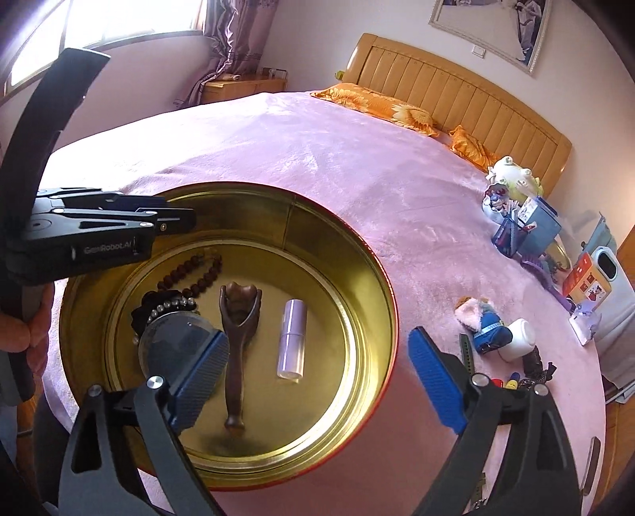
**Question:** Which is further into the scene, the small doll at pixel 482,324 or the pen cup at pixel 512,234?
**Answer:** The pen cup, it's more distant.

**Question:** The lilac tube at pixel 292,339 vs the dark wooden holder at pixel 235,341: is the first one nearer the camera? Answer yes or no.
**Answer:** No

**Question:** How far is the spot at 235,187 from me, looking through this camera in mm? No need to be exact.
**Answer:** 243 millimeters or so.

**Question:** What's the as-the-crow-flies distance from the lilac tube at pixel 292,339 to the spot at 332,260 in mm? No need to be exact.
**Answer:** Best guess: 97 millimeters.

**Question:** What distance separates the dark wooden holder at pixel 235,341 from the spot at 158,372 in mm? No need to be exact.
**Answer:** Looks like 69 millimeters.

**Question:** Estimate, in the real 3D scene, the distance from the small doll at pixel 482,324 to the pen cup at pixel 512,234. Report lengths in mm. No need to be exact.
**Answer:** Estimated: 393 millimeters.

